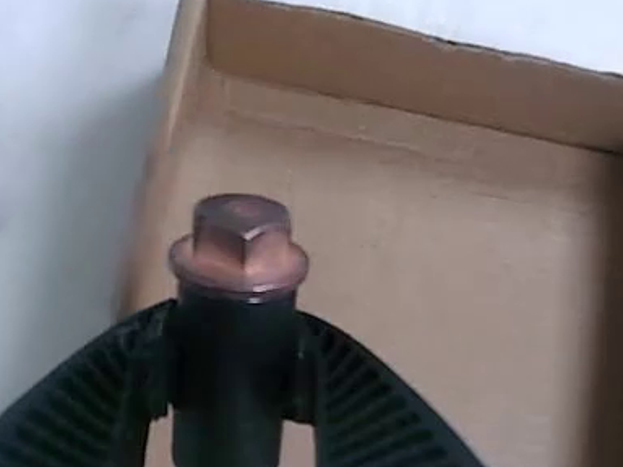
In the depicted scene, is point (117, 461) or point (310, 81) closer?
point (117, 461)

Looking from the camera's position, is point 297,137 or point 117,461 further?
point 297,137

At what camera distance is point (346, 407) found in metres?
0.103

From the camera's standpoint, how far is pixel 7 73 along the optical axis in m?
0.191

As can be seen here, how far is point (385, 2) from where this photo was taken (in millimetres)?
212

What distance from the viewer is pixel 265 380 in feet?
0.390

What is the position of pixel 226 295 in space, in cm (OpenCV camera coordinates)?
(-1.3, 1.0, 11.2)

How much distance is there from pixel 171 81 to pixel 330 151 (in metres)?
0.065

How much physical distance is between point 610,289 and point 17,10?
18.3cm

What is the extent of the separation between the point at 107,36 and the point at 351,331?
0.105 metres

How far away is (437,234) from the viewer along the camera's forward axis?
0.686ft

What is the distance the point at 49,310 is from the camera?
18.9 cm

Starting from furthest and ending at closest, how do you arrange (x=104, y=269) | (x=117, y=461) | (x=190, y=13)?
(x=104, y=269)
(x=190, y=13)
(x=117, y=461)

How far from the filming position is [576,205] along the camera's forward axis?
0.713ft

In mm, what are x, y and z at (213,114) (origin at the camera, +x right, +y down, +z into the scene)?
(-27, -33, 197)

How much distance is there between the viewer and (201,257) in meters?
0.115

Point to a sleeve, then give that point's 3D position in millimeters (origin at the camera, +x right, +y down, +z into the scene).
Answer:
(226, 391), at (-14, 25, 117)

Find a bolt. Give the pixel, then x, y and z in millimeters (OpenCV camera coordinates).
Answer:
(237,242), at (-11, 1, 111)

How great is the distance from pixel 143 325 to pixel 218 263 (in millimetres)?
19
